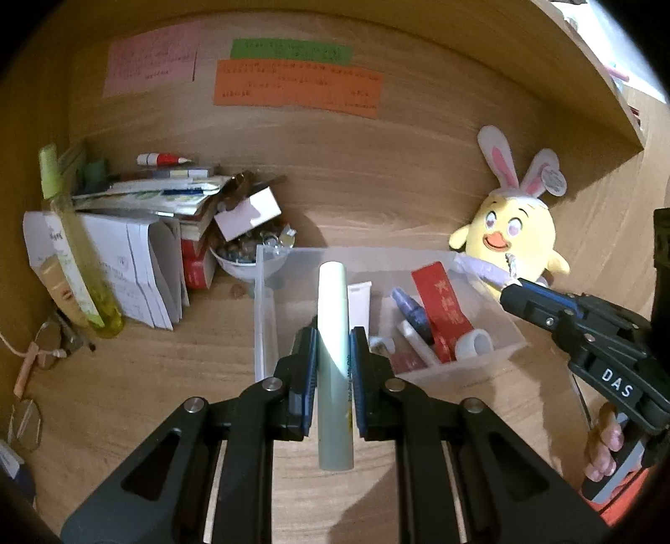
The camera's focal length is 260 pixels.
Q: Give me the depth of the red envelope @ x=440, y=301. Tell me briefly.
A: The red envelope @ x=440, y=301 is at a depth of 26.7 centimeters.
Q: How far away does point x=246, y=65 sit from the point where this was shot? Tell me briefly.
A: The photo places point x=246, y=65 at a depth of 22.1 centimeters.
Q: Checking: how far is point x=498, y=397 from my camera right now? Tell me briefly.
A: In camera coordinates, point x=498, y=397 has a depth of 23.2 centimeters.
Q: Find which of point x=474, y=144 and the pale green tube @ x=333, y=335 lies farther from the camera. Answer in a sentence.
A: Ranking point x=474, y=144 and the pale green tube @ x=333, y=335 by depth, the farther comes out as point x=474, y=144.
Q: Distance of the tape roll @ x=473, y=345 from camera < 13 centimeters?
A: nope
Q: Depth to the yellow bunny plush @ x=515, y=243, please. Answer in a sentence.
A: The camera is separated from the yellow bunny plush @ x=515, y=243 by 29.6 centimeters.
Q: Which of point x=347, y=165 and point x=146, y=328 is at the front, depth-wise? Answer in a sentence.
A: Between point x=347, y=165 and point x=146, y=328, the one more in the foreground is point x=146, y=328.
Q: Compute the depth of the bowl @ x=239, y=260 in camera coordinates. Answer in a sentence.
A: The camera sees the bowl @ x=239, y=260 at a depth of 27.4 centimeters.
